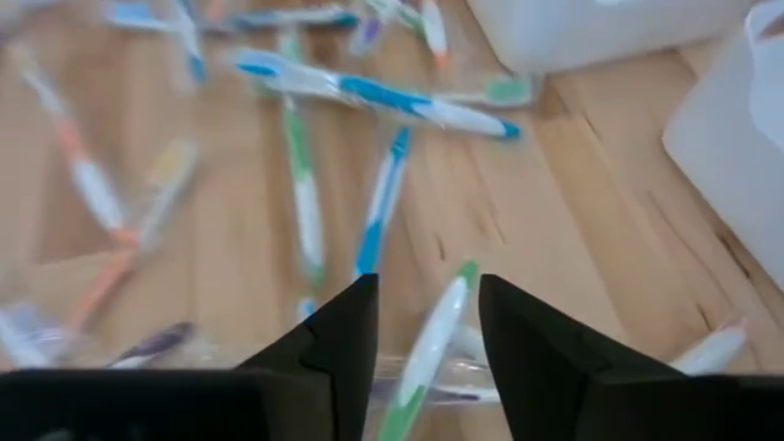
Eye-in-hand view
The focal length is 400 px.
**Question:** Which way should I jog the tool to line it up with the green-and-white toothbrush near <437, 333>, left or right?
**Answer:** right

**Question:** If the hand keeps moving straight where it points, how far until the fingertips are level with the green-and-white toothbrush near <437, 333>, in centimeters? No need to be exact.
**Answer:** about 6 centimeters

